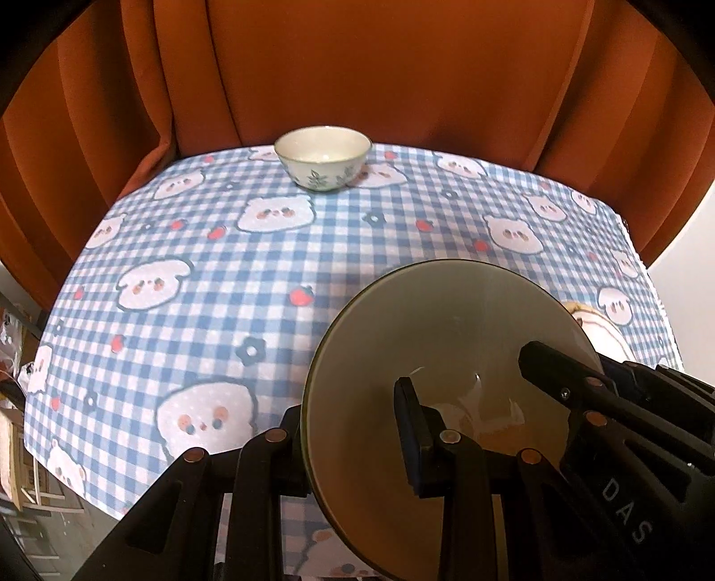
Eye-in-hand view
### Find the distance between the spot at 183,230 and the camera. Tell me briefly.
I'd say 30.5 centimeters.

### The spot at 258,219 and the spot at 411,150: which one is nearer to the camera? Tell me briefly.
That's the spot at 258,219.

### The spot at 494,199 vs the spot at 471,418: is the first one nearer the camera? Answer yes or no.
No.

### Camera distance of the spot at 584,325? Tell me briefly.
Looks like 21.9 centimeters.

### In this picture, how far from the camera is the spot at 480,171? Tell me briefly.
Approximately 44.0 centimeters.

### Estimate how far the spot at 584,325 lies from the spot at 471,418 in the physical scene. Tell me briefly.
Straight line: 20.5 centimeters.

